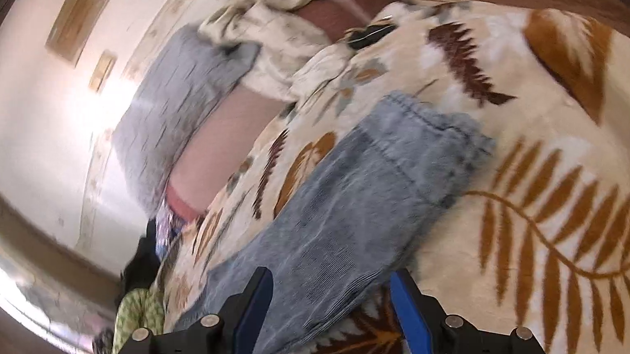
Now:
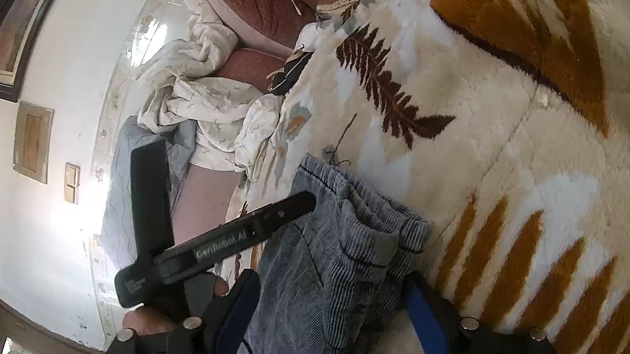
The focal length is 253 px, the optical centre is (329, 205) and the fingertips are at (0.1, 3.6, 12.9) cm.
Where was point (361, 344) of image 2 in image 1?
[433, 215]
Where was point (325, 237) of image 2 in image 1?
[405, 145]
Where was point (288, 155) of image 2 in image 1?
[356, 95]
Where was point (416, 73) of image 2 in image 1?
[497, 66]
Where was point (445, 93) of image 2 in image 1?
[512, 83]
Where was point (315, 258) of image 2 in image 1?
[393, 158]
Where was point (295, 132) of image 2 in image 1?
[366, 80]
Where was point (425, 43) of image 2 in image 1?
[509, 51]
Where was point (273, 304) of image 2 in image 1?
[324, 200]
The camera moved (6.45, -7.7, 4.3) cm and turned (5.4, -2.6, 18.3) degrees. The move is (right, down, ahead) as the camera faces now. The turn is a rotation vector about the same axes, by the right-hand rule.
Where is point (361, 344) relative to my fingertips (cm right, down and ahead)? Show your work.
Match in image 1: (433, 215)
Lens distortion: too large to triangulate
Depth by eye: about 11.8 cm
Right of the camera: about 1.7 cm
Down from the camera: about 7.3 cm
From the fingertips = (right, down, depth) - fingertips = (1.7, 7.3, 11.8) - (0.1, 3.6, 12.9) = (1.6, 3.7, -1.1) cm
Between the fingers? no
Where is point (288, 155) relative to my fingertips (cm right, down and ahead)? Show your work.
Match in image 1: (356, 95)
Lens distortion: small
Without the rotation = (356, 95) rotated by (-5.4, 2.6, -18.3) degrees = (335, 117)
Shift in x = 335 - 288 = 47 px
Pixels from centre = 335 - 329 = 6 px
Depth = (focal length * move right - pixels from centre * move ahead) / shift = (253 * 6.45 - 6 * 4.3) / 47 = (1631.85 - 25.8) / 47 = 1606.05 / 47 = 34.2 cm
Right of the camera: about -5.6 cm
Down from the camera: about -7.0 cm
From the fingertips = (right, down, depth) - fingertips = (-5.6, -7.0, 34.2) - (0.1, 3.6, 12.9) = (-5.7, -10.6, 21.3) cm
Between the fingers? no
